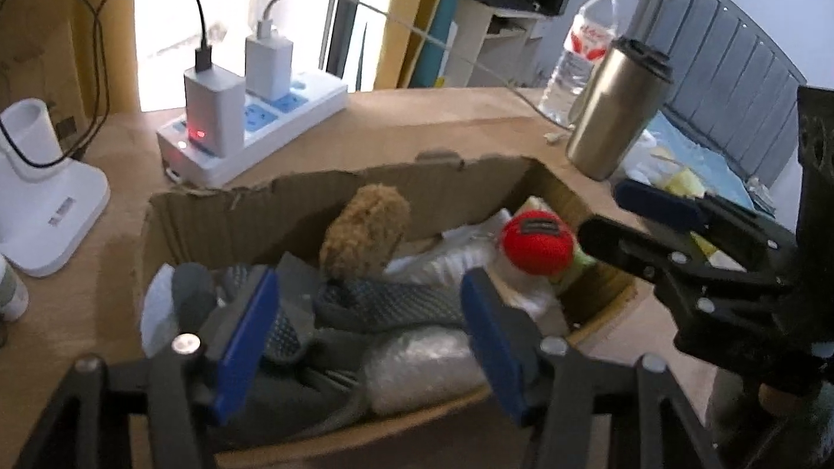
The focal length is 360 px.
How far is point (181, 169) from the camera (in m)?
0.253
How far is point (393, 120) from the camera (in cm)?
38.2
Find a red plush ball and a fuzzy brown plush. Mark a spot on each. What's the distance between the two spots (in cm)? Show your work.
Red plush ball: pixel (537, 243), depth: about 18.8 cm
Fuzzy brown plush: pixel (360, 243), depth: about 16.2 cm
Difference across the image: about 10.0 cm
Depth difference = 18.8 - 16.2 = 2.6 cm
Straight-line distance = sqrt(difference across the image^2 + depth difference^2) = sqrt(10.0^2 + 2.6^2) = 10.3 cm
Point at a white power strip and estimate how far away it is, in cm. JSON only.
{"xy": [317, 94], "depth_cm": 34.0}
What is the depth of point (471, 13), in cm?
110.7
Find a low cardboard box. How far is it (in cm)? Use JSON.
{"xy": [216, 230], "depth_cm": 18.0}
